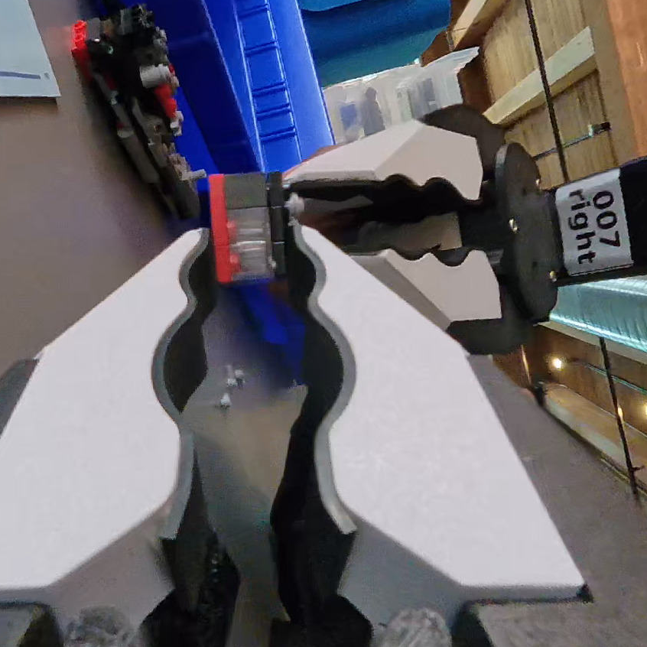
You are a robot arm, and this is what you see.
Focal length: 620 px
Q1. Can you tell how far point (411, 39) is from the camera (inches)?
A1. 26.7

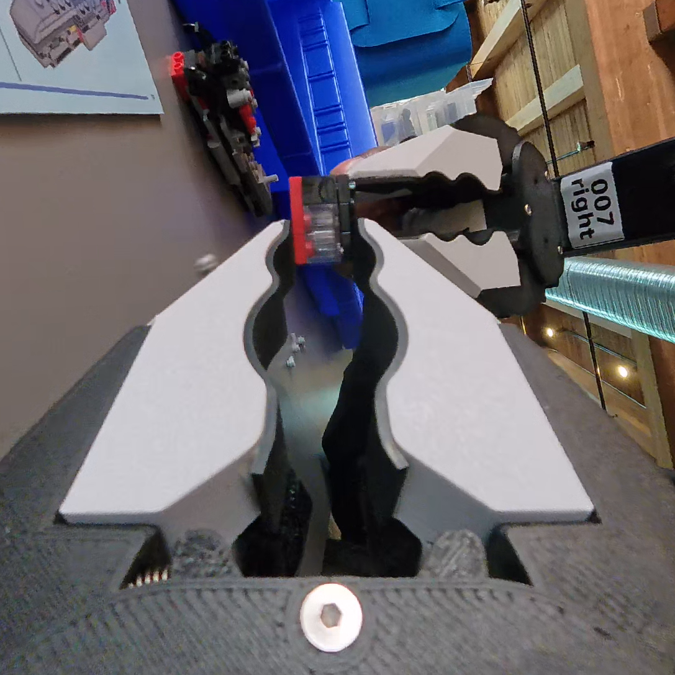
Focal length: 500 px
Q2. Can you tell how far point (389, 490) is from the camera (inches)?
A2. 3.0

